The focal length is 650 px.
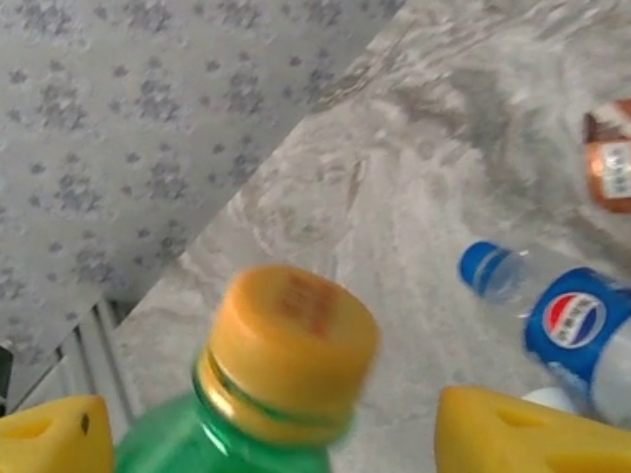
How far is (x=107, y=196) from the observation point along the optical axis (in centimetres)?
60.9

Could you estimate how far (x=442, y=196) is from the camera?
0.459 m

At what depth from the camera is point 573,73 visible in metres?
0.439

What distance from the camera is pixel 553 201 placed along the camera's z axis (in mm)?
406

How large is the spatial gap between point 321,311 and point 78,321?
1.991 ft

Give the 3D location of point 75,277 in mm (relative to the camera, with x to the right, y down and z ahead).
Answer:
(-240, 41, 638)

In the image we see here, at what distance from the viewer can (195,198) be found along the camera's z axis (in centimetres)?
65.7

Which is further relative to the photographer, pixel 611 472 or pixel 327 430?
pixel 327 430

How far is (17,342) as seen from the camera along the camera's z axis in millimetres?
645

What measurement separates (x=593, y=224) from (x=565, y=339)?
10.5 cm

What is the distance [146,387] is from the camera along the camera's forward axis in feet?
1.830

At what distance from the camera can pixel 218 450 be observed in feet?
0.379

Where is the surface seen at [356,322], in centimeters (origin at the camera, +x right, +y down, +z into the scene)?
(0.7, 1.5, 11.9)

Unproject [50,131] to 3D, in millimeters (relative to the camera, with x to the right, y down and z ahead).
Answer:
(-233, -92, 549)

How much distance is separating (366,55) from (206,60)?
14.7 cm

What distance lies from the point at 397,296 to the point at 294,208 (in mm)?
142

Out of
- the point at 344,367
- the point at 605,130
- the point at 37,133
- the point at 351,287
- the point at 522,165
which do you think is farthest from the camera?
the point at 37,133

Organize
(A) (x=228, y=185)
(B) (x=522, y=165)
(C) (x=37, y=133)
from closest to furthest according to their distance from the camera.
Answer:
1. (B) (x=522, y=165)
2. (C) (x=37, y=133)
3. (A) (x=228, y=185)

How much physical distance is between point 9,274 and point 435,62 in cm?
43.5

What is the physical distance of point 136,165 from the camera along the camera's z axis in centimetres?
60.6

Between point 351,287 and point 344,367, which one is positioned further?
point 351,287

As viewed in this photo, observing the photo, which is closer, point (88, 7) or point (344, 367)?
point (344, 367)

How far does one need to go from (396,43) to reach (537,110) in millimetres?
169
